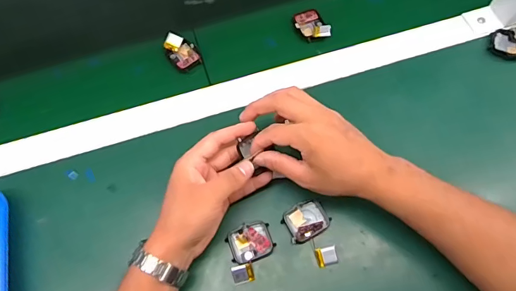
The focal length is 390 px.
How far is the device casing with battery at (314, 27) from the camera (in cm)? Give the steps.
Edges: (299, 33), (330, 25)
Physical span ≈ 4.3 cm
Span in pixels = √((330 − 299)² + (33 − 25)²) = 32 px
Distance = focal length × physical span / span in pixels = 390 × 4.3 / 32 = 52.4 cm
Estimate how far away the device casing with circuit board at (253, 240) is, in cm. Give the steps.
Edges: (224, 240), (268, 224)
Physical span ≈ 5.0 cm
Span in pixels = √((268 − 224)² + (240 − 224)²) = 47 px
Distance = focal length × physical span / span in pixels = 390 × 5.0 / 47 = 41.5 cm
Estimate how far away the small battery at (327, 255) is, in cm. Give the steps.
Edges: (316, 258), (336, 254)
Physical span ≈ 2.2 cm
Span in pixels = √((336 − 316)² + (258 − 254)²) = 20 px
Distance = focal length × physical span / span in pixels = 390 × 2.2 / 20 = 42.9 cm
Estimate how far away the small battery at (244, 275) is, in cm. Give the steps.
Edges: (232, 276), (253, 271)
Physical span ≈ 2.3 cm
Span in pixels = √((253 − 232)² + (276 − 271)²) = 22 px
Distance = focal length × physical span / span in pixels = 390 × 2.3 / 22 = 40.8 cm
